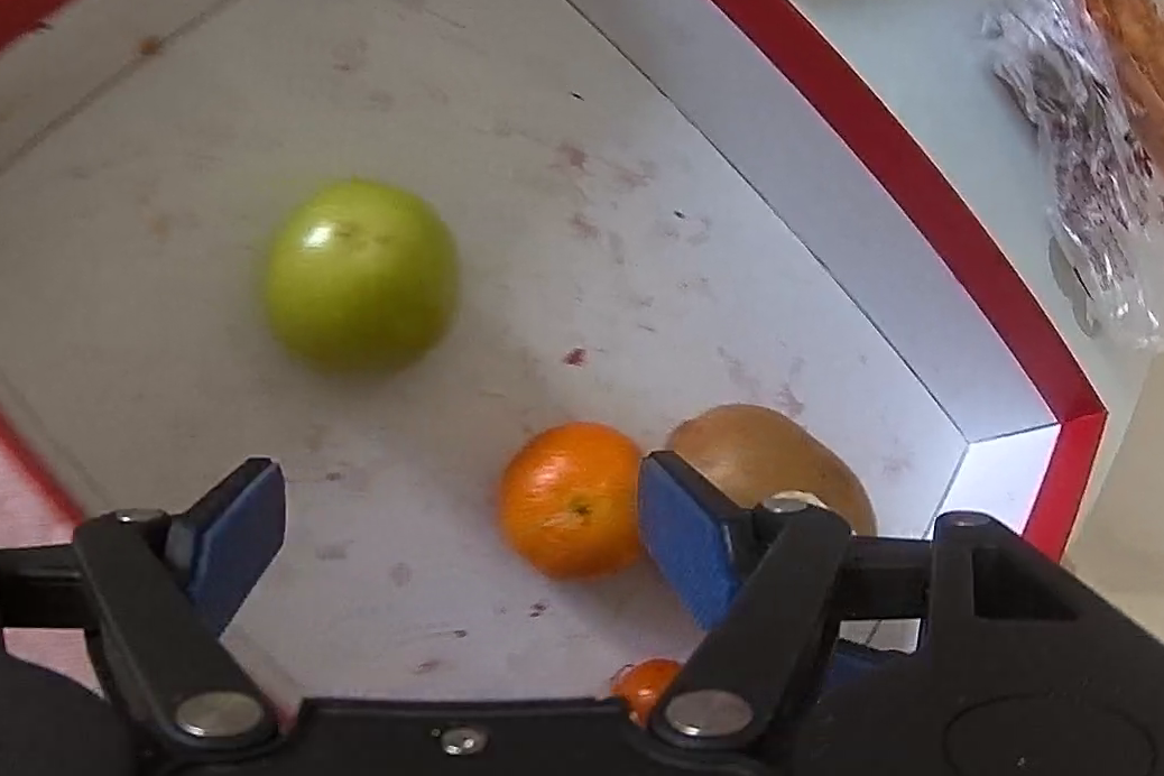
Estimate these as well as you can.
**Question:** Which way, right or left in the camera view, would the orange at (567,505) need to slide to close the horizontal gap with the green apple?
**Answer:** left

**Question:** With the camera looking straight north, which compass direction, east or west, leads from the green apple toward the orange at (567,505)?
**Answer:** east

